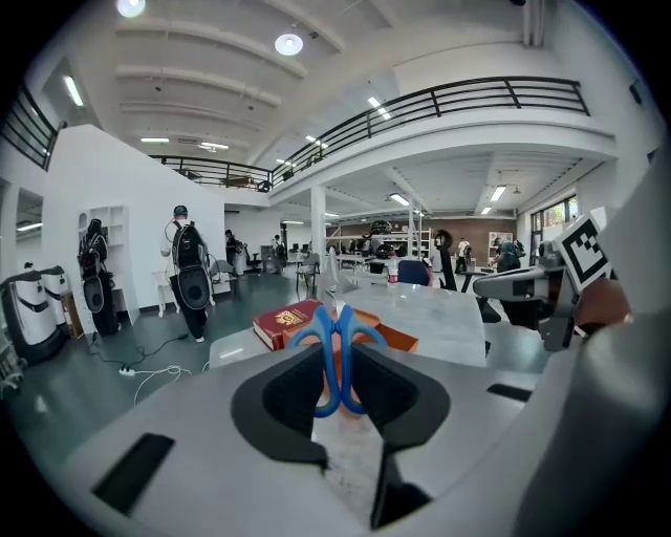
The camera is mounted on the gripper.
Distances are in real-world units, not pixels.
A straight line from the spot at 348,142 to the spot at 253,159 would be 4.83 m long.
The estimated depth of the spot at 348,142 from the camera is 3.02 m.
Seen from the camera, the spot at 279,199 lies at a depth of 4.27 m.
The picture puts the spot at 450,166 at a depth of 2.44 m.
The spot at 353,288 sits 1.37 m from the camera.
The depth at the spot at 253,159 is 5.49 m.
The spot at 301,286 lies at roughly 3.73 m from the camera.
